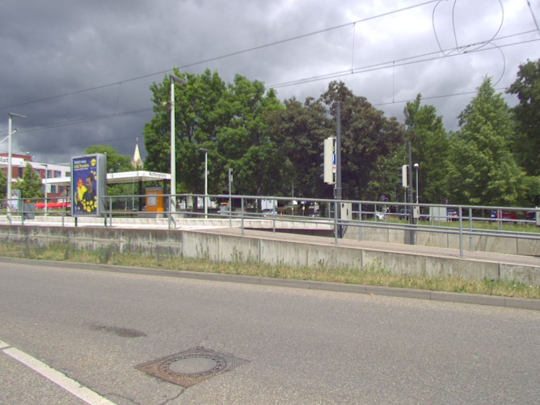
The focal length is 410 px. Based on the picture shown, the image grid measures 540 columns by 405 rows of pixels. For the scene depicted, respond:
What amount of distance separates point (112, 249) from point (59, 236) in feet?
9.31

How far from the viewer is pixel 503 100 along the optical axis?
909 inches

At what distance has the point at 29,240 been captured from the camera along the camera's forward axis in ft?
47.2

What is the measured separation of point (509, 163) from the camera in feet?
74.3

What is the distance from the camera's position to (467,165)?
22.6 m

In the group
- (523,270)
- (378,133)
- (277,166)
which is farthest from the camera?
(277,166)

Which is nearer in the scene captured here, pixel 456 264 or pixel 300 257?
pixel 456 264

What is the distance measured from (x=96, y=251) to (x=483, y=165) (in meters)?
20.2

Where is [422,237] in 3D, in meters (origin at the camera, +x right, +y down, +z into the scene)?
(6.20, 1.38, 16.56)

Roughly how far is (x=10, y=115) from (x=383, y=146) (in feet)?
67.0

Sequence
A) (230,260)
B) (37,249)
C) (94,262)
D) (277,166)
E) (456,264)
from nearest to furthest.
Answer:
1. (456,264)
2. (230,260)
3. (94,262)
4. (37,249)
5. (277,166)

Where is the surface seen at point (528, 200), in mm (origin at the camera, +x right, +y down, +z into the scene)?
(15195, -138, 23628)

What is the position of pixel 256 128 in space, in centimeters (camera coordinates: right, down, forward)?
(-101, -546, 3152)

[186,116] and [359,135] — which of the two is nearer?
[359,135]

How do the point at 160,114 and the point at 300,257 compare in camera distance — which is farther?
the point at 160,114

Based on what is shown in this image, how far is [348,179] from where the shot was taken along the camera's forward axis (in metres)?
26.5

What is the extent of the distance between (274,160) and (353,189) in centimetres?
764

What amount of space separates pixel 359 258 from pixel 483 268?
218cm

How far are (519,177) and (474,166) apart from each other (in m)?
2.34

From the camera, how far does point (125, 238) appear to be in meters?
11.7

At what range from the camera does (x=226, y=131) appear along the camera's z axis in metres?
32.1

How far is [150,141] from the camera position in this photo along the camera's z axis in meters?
35.4

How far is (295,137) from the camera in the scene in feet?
85.1
